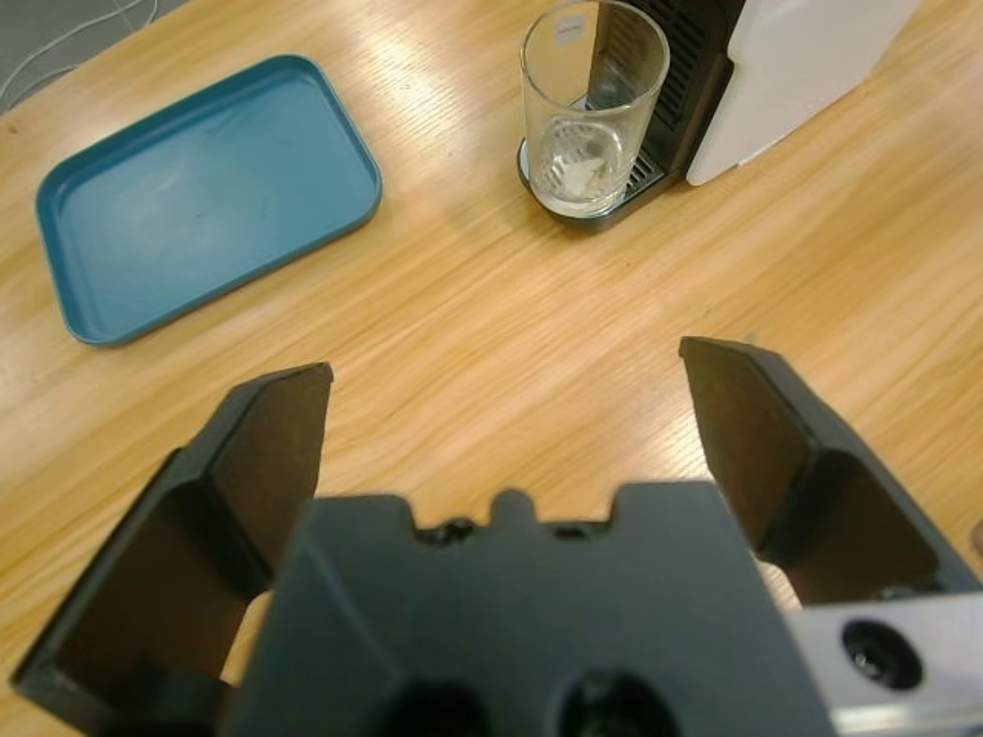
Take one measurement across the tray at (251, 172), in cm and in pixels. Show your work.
True size ≈ 23.9 cm
Edges: (51, 272), (350, 123)
Size in pixels = sqrt((350 - 51)^2 + (272 - 123)^2) = 334 px
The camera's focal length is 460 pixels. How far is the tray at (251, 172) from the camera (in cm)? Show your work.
Depth = focal length * true size / size in pixels = 460 * 23.9 / 334 = 32.9 cm
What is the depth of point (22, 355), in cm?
31.1
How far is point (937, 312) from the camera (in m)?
0.294
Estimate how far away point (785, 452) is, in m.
0.078
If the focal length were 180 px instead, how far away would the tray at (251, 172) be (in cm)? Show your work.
Depth = focal length * true size / size in pixels = 180 * 23.9 / 334 = 12.9 cm
